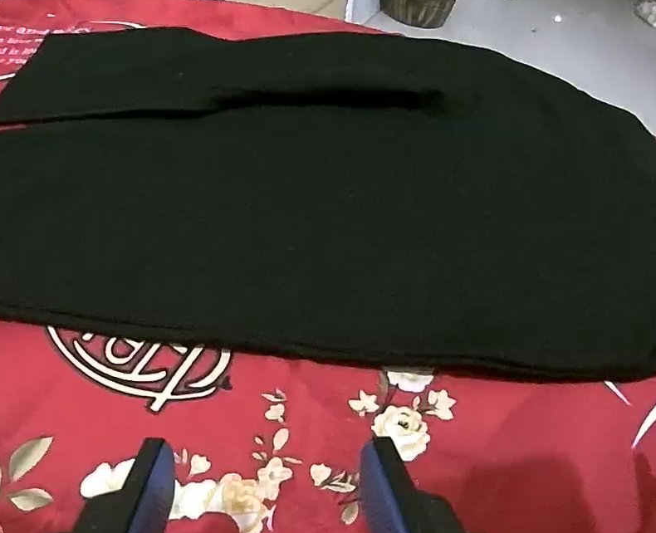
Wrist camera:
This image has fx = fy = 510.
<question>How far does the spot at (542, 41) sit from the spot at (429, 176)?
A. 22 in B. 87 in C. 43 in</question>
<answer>B.</answer>
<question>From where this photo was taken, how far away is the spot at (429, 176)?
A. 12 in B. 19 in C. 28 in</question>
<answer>A.</answer>
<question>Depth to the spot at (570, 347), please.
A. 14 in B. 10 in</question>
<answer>B.</answer>
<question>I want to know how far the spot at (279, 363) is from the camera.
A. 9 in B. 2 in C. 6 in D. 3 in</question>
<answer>A.</answer>
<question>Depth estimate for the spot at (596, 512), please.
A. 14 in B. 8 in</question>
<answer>B.</answer>
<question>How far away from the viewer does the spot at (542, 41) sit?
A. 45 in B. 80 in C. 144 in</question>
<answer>B.</answer>
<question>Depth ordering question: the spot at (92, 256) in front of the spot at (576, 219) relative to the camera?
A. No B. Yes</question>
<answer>B.</answer>
